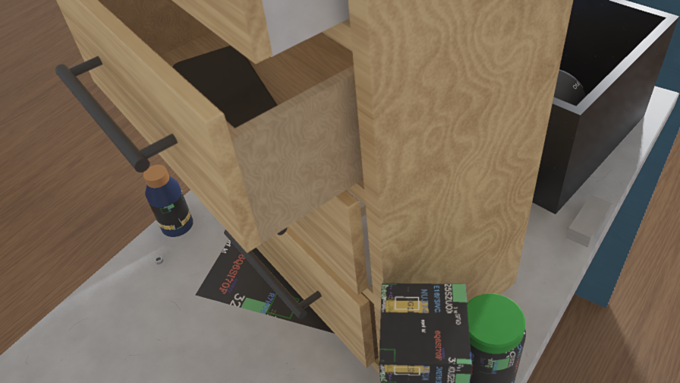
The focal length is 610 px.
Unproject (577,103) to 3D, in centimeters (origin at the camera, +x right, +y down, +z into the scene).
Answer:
(31.8, -11.7, 81.4)

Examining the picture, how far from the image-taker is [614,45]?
88.7 cm

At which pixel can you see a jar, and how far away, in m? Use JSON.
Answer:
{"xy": [495, 338], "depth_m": 0.551}

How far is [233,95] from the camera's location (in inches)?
21.46

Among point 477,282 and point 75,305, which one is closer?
point 477,282

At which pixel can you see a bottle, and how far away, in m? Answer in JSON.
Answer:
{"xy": [167, 202], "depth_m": 0.798}

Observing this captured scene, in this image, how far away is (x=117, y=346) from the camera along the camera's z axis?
0.732 metres

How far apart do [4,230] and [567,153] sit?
1.948m

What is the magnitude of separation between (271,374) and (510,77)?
421 mm

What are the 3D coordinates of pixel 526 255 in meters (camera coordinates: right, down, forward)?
(0.236, 0.081, 0.771)

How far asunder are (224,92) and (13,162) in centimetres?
210.0

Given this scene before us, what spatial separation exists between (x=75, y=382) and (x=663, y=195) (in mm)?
1809

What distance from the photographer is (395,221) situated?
1.595 feet

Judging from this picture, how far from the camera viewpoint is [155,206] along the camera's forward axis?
2.631ft

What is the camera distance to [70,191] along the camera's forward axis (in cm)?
217.3

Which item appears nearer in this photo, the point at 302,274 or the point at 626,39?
the point at 302,274

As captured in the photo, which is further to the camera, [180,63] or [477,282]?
[477,282]

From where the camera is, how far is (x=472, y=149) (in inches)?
19.72

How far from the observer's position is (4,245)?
201.6cm
